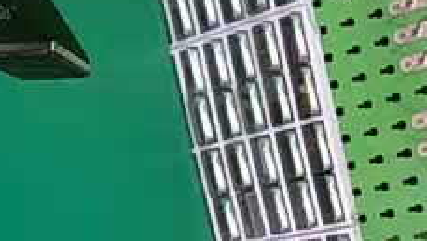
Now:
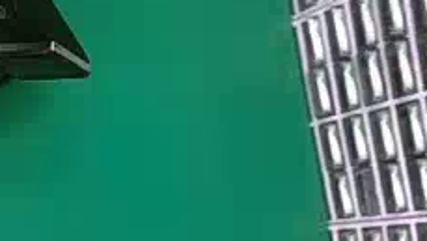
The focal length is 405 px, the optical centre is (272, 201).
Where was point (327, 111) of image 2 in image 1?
[209, 138]
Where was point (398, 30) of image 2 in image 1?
[274, 66]
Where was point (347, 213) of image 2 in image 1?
[233, 237]
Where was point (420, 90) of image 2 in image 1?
[296, 120]
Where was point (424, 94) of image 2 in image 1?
[300, 123]
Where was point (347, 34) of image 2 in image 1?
[227, 66]
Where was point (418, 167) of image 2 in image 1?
[299, 189]
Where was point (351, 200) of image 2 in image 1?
[237, 224]
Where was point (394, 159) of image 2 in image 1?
[276, 183]
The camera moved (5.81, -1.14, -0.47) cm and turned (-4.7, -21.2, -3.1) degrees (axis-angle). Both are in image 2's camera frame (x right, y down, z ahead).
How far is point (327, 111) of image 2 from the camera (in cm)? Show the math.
In image 1: (209, 138)
Lens distortion: small
Corrected for the turn = (209, 138) rotated by (4.7, 21.2, 3.1) degrees = (366, 103)
Parallax in x = 366 - 327 = 39 px
Pixels from centre = 366 - 272 = 94 px
Depth = (focal length × move right - pixels from centre × move ahead) / parallax = (405 × 5.81 - 94 × (-0.47)) / 39 = (2353.05 - (-44.18)) / 39 = 2397.23 / 39 = 61.5 cm
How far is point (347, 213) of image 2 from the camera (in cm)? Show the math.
In image 1: (233, 237)
Lens distortion: small
Corrected for the turn = (233, 237) rotated by (4.7, 21.2, 3.1) degrees = (385, 206)
Parallax in x = 385 - 347 = 38 px
Pixels from centre = 385 - 272 = 113 px
Depth = (focal length × move right - pixels from centre × move ahead) / parallax = (405 × 5.81 - 113 × (-0.47)) / 38 = (2353.05 - (-53.11)) / 38 = 2406.16 / 38 = 63.3 cm
